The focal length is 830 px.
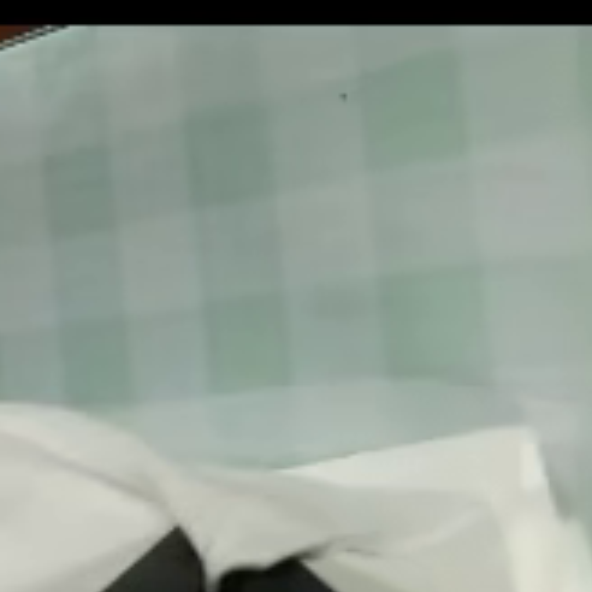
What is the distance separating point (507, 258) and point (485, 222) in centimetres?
1.6

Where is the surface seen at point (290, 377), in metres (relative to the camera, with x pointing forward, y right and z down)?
(0.343, -0.002, 0.034)

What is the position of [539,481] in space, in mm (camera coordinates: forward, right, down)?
(305, 88, 67)

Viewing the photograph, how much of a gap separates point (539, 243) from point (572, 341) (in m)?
0.04

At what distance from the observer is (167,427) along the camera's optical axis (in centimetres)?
36.2

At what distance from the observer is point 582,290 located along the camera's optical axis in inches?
12.06

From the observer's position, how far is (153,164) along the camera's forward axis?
14.81 inches

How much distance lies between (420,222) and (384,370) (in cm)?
5.9

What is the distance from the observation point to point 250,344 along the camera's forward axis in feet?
1.15

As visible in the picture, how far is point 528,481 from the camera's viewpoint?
1.005 ft

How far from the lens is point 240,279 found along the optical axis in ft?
1.17

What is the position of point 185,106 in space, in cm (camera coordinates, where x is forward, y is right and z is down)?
(37.3, -4.9, -8.4)

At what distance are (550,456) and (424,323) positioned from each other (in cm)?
6.7

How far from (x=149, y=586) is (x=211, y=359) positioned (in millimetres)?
217

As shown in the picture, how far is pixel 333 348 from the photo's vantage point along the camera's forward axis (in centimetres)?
33.8

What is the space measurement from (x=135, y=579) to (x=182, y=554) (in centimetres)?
1.6

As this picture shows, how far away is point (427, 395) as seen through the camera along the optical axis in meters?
0.32

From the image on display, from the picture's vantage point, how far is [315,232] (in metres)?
0.34
